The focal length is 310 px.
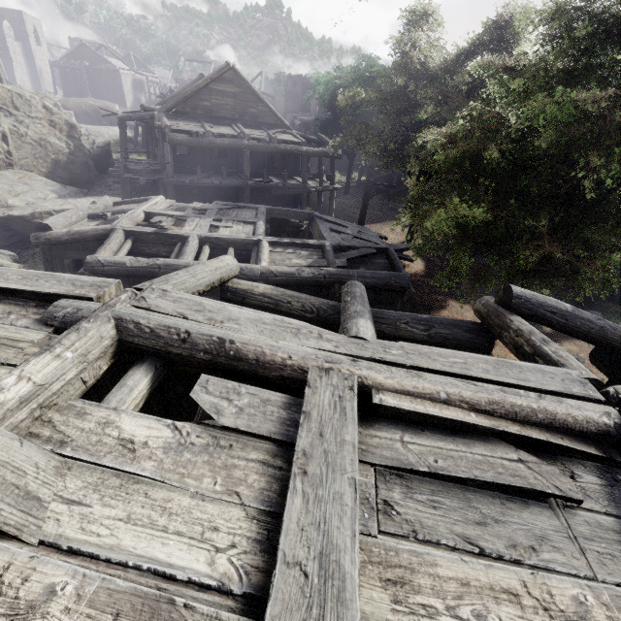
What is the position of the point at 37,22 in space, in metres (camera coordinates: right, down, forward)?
(-50.28, -52.96, 57.16)

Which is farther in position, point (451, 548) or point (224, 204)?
point (224, 204)

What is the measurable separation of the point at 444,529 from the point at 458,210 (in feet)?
25.4

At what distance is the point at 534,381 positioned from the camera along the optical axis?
2.72 m

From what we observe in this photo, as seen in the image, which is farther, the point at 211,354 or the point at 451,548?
the point at 211,354

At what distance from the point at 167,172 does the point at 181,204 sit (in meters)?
6.15

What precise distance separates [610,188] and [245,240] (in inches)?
459

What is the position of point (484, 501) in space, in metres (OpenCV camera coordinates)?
(1.09, 1.19, 1.94)

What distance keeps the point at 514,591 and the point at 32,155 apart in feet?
89.3

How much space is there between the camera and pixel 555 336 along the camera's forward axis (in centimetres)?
1463

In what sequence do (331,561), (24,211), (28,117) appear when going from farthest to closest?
(28,117) → (24,211) → (331,561)

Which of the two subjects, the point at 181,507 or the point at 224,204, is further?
the point at 224,204

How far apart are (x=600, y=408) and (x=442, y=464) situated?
151 centimetres

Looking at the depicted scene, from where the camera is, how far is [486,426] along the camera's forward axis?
229 centimetres

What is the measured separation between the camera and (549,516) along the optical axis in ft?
6.23

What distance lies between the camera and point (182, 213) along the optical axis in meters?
11.8

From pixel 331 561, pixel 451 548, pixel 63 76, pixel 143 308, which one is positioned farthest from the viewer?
pixel 63 76

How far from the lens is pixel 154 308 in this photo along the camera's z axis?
2.90 meters

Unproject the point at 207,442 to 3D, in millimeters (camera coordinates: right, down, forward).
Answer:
(-673, 862, 2021)

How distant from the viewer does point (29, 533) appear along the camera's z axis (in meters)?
1.50

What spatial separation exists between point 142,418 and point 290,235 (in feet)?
59.6

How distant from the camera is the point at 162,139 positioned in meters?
18.7

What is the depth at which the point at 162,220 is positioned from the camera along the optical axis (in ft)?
36.4
